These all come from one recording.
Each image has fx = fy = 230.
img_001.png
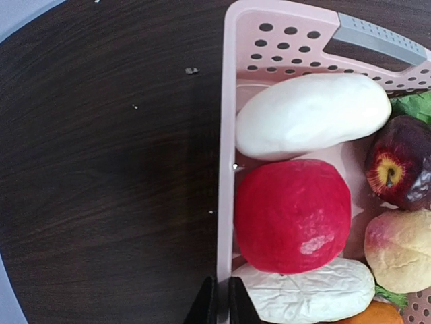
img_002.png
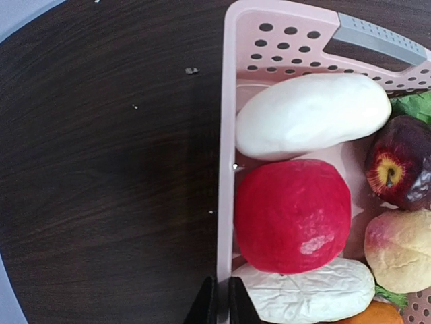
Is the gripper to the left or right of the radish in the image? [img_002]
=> left
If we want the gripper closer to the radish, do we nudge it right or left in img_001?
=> right
